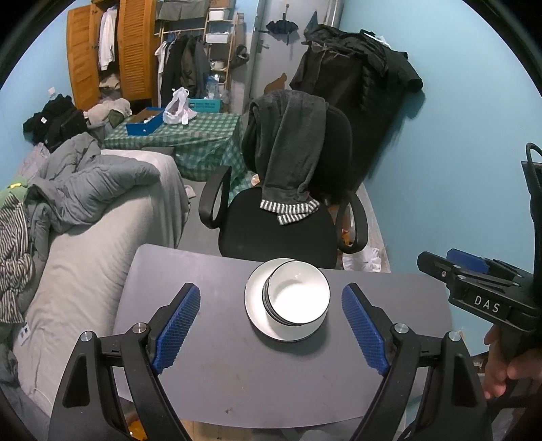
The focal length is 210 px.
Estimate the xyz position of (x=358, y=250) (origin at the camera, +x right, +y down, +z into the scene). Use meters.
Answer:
(0.301, 0.076, 0.668)

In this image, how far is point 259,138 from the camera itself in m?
0.748

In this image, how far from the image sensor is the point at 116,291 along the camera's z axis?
0.608 meters

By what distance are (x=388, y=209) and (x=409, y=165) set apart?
0.843 feet

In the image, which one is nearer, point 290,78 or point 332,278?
point 332,278

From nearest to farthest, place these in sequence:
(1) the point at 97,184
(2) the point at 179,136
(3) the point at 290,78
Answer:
1. (1) the point at 97,184
2. (2) the point at 179,136
3. (3) the point at 290,78

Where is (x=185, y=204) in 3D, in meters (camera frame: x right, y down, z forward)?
(-0.557, -0.158, 1.264)

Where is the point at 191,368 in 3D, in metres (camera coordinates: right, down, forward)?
(-0.154, 0.271, 0.315)

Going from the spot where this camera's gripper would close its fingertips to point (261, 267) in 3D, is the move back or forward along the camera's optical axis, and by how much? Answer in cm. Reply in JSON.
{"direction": "forward", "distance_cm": 28.1}

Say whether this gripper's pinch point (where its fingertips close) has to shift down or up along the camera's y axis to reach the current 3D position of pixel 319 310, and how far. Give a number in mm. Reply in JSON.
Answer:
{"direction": "down", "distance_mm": 99}

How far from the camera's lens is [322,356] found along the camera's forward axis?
369mm

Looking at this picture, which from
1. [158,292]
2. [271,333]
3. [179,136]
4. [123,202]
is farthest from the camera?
[179,136]

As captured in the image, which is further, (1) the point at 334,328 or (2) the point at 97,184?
(2) the point at 97,184

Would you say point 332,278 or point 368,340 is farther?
point 332,278

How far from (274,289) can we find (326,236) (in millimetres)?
549

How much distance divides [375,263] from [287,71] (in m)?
2.491

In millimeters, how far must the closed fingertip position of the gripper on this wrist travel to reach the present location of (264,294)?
224

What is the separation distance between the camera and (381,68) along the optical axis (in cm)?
58.2

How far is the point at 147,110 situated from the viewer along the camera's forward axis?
1.274 m

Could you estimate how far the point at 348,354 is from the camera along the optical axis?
37.5 cm

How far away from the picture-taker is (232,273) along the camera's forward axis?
0.449 metres

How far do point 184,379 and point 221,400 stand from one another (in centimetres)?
8.0

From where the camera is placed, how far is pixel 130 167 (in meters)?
0.718

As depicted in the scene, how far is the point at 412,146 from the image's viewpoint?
2.389 feet

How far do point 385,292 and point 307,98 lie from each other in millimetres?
710

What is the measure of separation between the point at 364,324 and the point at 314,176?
0.838 metres

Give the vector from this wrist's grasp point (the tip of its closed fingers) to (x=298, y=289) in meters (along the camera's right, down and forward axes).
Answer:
(0.047, 0.067, 0.206)
